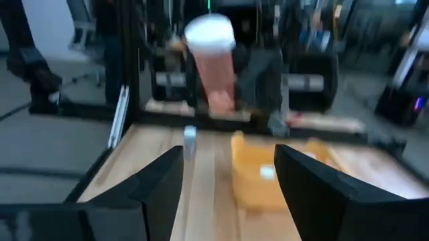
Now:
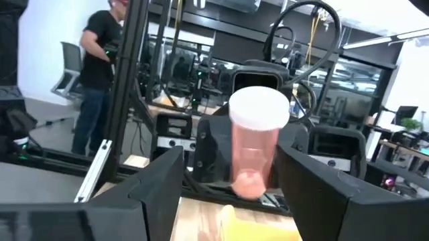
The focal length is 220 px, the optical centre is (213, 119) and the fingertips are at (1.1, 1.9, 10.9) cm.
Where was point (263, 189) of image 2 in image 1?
[232, 103]
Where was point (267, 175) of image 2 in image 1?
[232, 92]
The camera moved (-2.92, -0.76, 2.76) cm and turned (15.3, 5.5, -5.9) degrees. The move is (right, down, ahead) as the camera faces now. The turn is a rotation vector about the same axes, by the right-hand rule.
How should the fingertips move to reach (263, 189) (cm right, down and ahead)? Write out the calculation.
Match in image 1: (232, 103)
Lens distortion: small
Without the rotation = (232, 103) rotated by (-15.3, -5.5, 5.9) degrees = (209, 163)
Parallax in x = 209 - 263 = -54 px
Pixels from centre = 209 - 213 = -4 px
Depth = (focal length * move right - pixels from centre * move ahead) / parallax = (220 * (-2.92) - (-4) * 2.76) / (-54) = (-642.4 - (-11.04)) / (-54) = -631.36 / (-54) = 11.7 cm
Right of the camera = (x - centre x) * depth / focal length = (263 - 213) * 11.7 / 220 = 2.7 cm
Down from the camera = (y - centre y) * depth / focal length = (189 - 119) * 11.7 / 220 = 3.7 cm
Offset = (right, down, depth) - fingertips = (2.7, 3.7, 11.7) - (1.1, 1.9, 10.9) = (1.6, 1.8, 0.8) cm
If I closed now, would that point be between the fingertips? no
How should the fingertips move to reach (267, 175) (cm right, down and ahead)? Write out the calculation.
Match in image 1: (232, 92)
Lens distortion: small
Without the rotation = (232, 92) rotated by (-15.3, -5.5, 5.9) degrees = (210, 152)
Parallax in x = 210 - 267 = -57 px
Pixels from centre = 210 - 213 = -3 px
Depth = (focal length * move right - pixels from centre * move ahead) / parallax = (220 * (-2.92) - (-3) * 2.76) / (-57) = (-642.4 - (-8.28)) / (-57) = -634.12 / (-57) = 11.1 cm
Right of the camera = (x - centre x) * depth / focal length = (267 - 213) * 11.1 / 220 = 2.7 cm
Down from the camera = (y - centre y) * depth / focal length = (175 - 119) * 11.1 / 220 = 2.8 cm
Offset = (right, down, depth) - fingertips = (2.7, 2.8, 11.1) - (1.1, 1.9, 10.9) = (1.6, 0.9, 0.2) cm
If I closed now, would that point be between the fingertips? maybe
